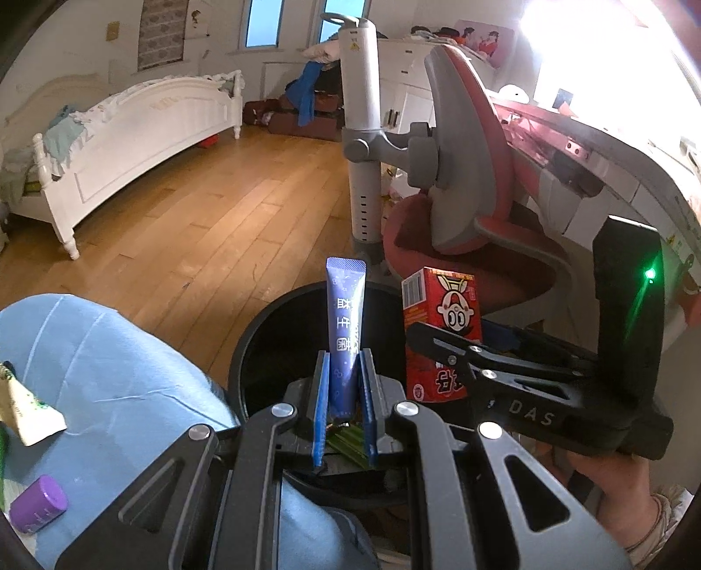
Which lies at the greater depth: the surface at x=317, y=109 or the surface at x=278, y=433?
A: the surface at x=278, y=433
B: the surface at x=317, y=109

B: the surface at x=317, y=109

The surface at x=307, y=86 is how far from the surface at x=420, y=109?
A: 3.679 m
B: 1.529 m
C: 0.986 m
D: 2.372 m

C: 0.986 m

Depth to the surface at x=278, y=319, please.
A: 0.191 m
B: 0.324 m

B: 0.324 m

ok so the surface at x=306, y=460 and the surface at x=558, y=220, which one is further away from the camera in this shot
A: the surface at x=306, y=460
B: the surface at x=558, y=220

B: the surface at x=558, y=220

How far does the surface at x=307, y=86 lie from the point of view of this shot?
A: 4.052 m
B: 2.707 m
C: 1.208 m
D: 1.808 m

D: 1.808 m

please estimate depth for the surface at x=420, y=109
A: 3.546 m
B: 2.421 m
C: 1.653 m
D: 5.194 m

C: 1.653 m

